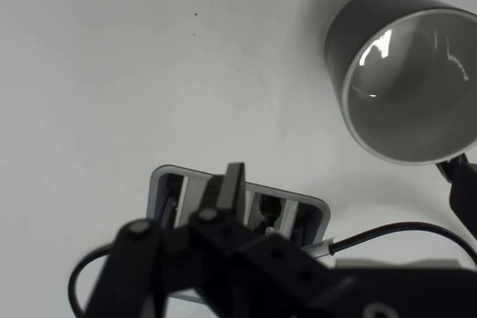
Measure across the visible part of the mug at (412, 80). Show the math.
Actual span ≈ 8.1 cm
Endpoints: (385, 159), (440, 2)
Span in the image = √((440 − 385)² + (159 − 2)²) = 166 px
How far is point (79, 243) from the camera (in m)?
0.363
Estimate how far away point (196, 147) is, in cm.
31.4
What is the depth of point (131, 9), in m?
0.270
